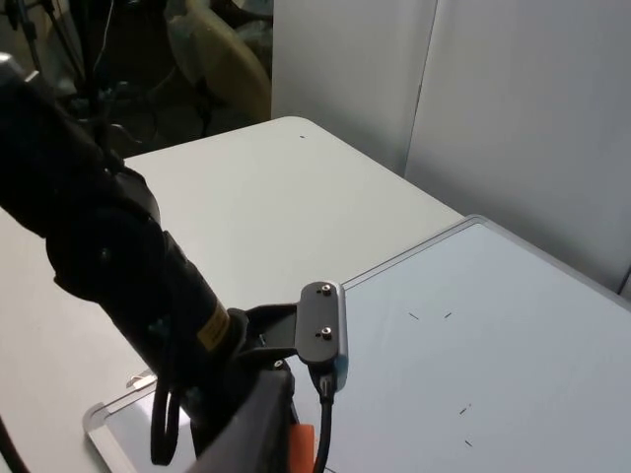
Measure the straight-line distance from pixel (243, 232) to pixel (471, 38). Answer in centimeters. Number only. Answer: 41.3
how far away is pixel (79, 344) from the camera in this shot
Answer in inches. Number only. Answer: 25.0
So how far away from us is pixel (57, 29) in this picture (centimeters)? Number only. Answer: 233.3
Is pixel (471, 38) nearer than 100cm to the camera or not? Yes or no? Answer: yes
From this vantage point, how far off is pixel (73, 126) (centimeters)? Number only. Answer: 29.2
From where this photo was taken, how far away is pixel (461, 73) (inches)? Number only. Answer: 34.3
